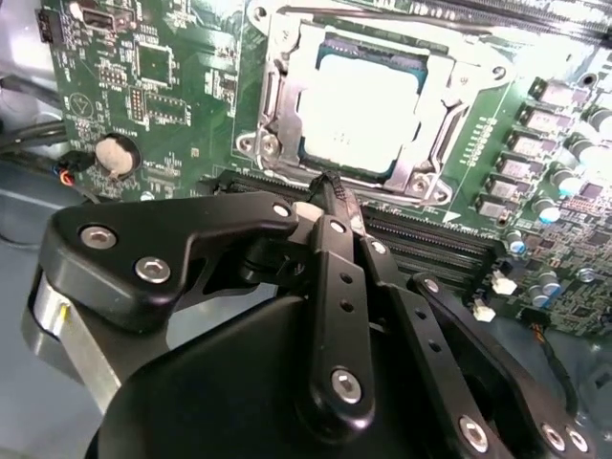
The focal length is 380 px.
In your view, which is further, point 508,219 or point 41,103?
point 41,103

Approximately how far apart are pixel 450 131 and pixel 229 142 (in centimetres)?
9.9

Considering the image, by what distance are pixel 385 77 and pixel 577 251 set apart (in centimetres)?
12.6

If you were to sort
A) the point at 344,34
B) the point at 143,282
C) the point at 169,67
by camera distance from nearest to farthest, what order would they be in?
1. the point at 143,282
2. the point at 344,34
3. the point at 169,67

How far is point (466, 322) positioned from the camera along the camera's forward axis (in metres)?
0.111

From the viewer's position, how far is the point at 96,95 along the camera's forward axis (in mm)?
181

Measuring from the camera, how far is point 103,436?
0.052m

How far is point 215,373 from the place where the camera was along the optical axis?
6.5 cm

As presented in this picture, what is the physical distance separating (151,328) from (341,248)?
58 mm

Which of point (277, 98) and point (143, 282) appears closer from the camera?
point (143, 282)

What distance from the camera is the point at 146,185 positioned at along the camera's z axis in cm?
20.6

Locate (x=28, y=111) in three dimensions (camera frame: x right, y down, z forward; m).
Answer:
(-0.157, -0.065, 0.212)

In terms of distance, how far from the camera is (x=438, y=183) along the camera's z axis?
6.79 inches

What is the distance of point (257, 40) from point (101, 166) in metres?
0.112

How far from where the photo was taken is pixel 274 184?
189mm

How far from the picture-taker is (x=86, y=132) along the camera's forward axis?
0.637ft

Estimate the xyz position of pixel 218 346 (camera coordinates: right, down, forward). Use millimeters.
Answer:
(-16, 22, 70)

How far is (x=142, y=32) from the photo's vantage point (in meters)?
0.160

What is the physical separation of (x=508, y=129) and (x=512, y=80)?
2.0 centimetres

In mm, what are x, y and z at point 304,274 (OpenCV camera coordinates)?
(0, 14, 108)

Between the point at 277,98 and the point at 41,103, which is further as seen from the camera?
the point at 41,103

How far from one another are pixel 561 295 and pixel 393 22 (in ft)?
0.530

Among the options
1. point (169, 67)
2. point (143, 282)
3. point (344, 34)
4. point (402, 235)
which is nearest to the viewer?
point (143, 282)
